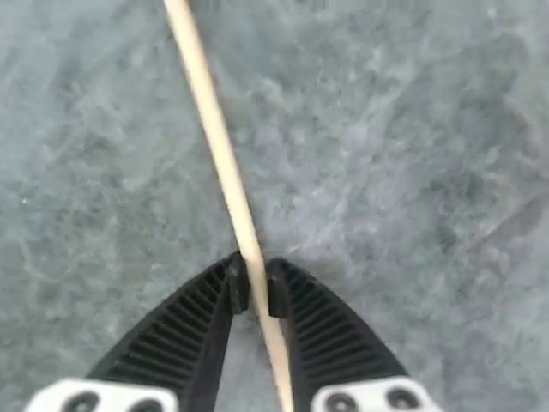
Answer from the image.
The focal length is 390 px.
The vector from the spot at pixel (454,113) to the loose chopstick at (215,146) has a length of 3.0 in.
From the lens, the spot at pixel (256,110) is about 4.9 in away.
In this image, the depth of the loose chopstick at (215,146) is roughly 4.8 in.
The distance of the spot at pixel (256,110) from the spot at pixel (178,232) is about 1.9 in.
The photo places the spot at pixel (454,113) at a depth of 4.9 in.
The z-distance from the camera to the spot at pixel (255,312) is 5.3 in.
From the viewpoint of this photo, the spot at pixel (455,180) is 5.1 in away.
